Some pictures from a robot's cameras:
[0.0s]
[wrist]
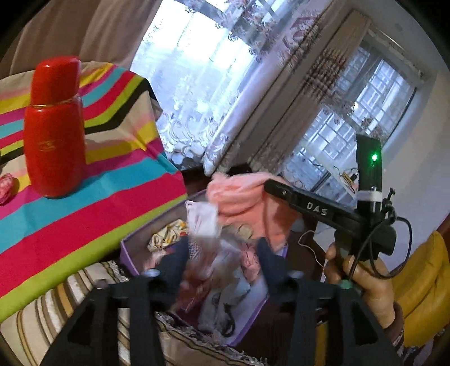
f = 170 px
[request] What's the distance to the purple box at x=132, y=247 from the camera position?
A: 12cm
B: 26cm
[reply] B
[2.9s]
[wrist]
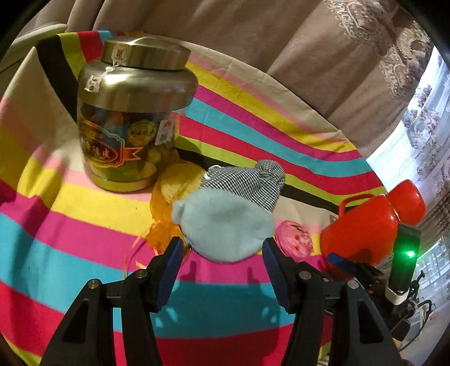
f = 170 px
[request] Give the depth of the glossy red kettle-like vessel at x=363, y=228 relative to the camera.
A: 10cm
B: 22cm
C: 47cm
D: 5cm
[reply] B
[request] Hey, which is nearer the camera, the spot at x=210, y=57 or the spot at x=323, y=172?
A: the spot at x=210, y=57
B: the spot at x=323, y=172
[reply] A
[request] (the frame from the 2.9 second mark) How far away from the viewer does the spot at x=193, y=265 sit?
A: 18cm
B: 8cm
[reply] A
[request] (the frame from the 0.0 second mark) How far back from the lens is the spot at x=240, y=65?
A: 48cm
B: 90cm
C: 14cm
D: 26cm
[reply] B
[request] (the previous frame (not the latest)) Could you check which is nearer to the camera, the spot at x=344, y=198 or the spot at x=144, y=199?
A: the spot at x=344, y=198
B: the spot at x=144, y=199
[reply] B
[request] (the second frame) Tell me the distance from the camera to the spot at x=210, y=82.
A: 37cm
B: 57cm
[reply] A
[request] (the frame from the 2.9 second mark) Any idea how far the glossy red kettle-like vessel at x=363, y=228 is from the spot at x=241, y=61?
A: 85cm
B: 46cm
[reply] B
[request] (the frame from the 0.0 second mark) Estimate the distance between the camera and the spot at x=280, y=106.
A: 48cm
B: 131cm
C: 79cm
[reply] B
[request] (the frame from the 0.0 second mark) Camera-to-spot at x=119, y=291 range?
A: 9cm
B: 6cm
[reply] B
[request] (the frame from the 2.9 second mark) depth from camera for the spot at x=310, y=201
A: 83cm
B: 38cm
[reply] B
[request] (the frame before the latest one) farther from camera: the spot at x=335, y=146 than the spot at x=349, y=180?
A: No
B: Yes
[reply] B
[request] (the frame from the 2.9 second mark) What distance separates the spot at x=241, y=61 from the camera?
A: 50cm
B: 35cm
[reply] B
